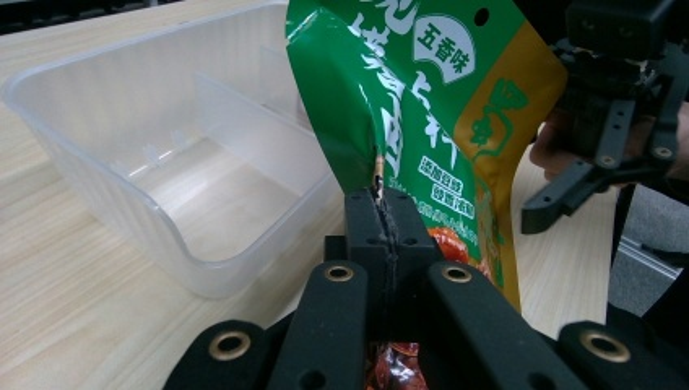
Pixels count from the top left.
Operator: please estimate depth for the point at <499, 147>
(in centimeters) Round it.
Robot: 19
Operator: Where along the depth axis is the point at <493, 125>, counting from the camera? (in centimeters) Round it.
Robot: 18
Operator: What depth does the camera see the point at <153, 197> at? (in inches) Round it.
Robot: 10
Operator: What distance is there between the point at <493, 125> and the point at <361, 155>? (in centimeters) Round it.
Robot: 10
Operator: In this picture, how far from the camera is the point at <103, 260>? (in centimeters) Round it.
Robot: 21
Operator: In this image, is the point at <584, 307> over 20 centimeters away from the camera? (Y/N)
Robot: Y
